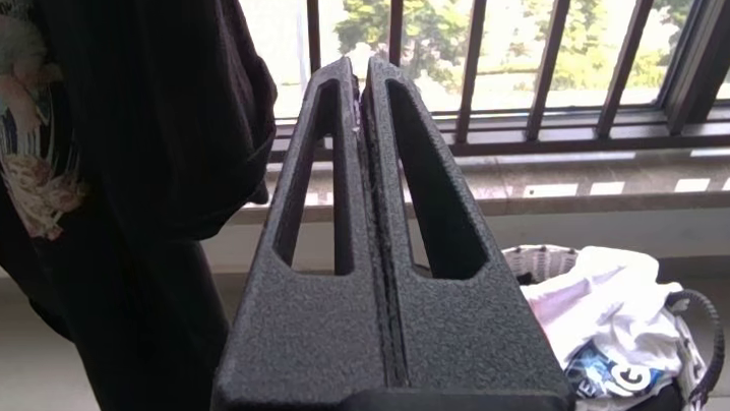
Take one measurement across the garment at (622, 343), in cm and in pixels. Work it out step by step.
Actual size ~ 21.1 cm
Edges: (585, 247), (643, 398)
Size in the image = sqrt((643 - 585)**2 + (398 - 247)**2) = 162 px
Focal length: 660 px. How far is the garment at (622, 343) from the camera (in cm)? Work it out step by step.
Distance from the camera = focal length * actual size / size in the image = 660 * 21.1 / 162 = 86.0 cm
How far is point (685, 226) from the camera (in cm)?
120.7
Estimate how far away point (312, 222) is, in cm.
114.7
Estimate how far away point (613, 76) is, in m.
1.11
